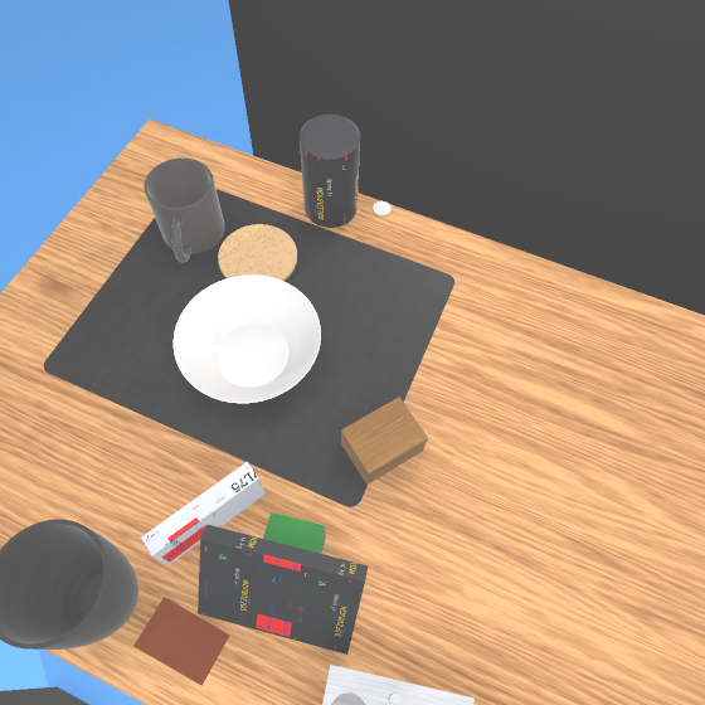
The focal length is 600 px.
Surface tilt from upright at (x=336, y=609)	33°
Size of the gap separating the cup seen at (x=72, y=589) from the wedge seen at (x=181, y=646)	15 mm
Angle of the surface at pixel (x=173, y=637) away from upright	76°
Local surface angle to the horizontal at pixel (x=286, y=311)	49°
